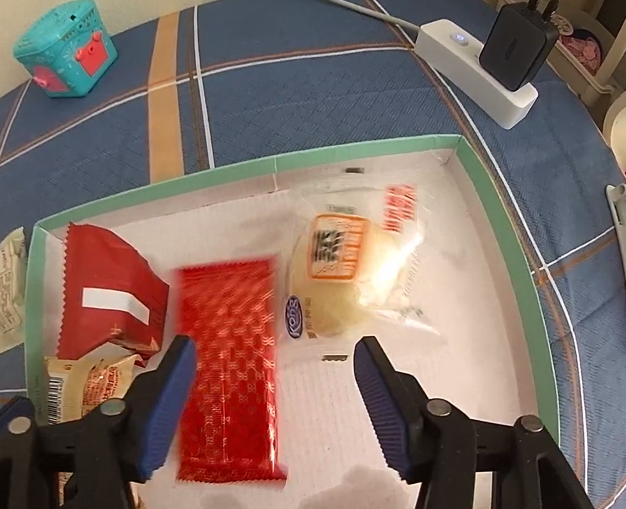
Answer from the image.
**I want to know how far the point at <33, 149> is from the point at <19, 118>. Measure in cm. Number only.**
8.4

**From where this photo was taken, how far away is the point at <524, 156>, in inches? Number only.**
8.8

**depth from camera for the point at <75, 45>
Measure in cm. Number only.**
20.3

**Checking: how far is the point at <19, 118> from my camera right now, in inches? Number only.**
9.5

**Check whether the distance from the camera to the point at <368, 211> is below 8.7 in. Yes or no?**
yes

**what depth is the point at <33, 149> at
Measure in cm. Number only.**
22.2

